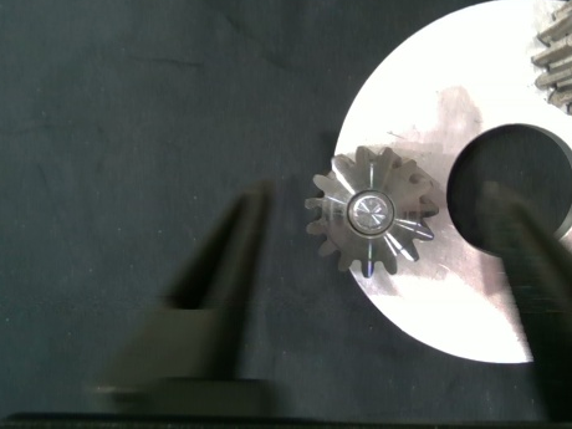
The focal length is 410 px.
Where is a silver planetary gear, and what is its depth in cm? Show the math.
Pixel: (374, 204)
Opposite edges: (371, 151), (371, 275)
Apparent size = 275 - 151 = 124 px
True size ≈ 3.8 cm
Depth = focal length · true size / apparent size = 410 · 3.8 / 124 = 12.6 cm
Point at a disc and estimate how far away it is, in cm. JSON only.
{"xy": [449, 88], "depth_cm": 14.5}
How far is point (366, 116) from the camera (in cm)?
14.8
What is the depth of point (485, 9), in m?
0.139
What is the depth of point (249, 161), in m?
0.160
